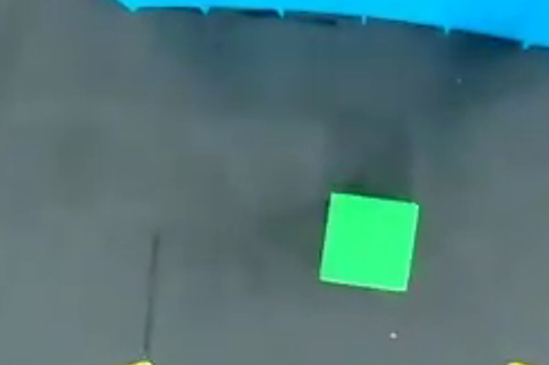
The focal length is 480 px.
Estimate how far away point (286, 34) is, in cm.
18.9
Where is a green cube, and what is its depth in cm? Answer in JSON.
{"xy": [367, 246], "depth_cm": 15.7}
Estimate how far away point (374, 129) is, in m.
0.186
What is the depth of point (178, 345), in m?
0.188
